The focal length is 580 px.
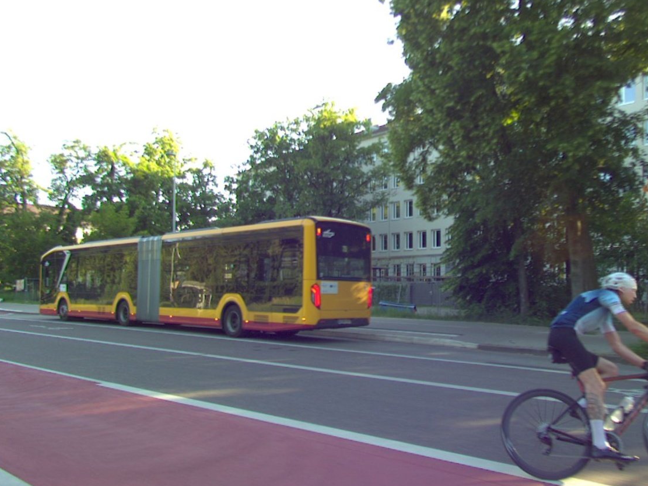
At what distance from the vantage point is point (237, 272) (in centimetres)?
2101

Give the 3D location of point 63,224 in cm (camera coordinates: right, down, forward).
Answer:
(-2812, -189, 6342)

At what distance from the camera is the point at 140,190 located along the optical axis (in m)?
55.5

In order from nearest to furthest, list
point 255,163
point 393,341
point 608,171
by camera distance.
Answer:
1. point 608,171
2. point 393,341
3. point 255,163

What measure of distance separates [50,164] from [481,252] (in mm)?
61548

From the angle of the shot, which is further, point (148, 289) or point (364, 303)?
point (148, 289)

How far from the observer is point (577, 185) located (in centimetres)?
1510

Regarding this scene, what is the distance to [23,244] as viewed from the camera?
54.8m

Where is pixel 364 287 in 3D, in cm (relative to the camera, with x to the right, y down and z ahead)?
(114, 121, 1618)

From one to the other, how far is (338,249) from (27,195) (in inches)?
2238

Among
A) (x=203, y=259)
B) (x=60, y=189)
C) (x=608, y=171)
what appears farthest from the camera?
(x=60, y=189)

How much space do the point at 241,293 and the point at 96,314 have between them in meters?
8.96

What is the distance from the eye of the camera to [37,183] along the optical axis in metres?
61.5

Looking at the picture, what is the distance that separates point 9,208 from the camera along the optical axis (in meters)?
60.7

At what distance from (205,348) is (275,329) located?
84.5 inches

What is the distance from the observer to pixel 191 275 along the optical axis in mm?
22652

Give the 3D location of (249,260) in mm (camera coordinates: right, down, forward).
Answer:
(-2093, 487, 16516)

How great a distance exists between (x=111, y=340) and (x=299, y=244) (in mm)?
6016

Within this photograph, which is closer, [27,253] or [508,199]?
[508,199]

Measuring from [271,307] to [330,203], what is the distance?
111 feet

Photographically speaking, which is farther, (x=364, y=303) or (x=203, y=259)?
(x=203, y=259)

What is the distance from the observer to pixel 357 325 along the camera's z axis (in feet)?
52.5

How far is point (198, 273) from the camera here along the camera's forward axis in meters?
22.5
